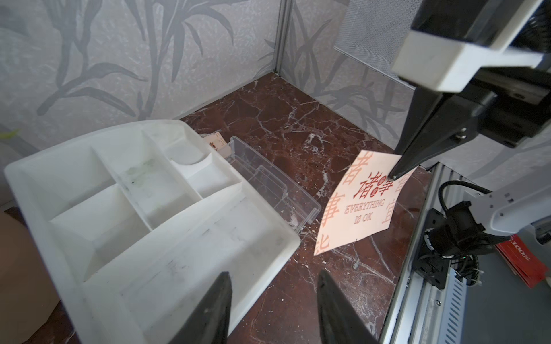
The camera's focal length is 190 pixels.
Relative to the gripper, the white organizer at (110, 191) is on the left.
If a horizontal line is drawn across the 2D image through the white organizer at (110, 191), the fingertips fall below it.
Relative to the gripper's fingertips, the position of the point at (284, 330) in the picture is lower.
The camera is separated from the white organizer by 19cm.
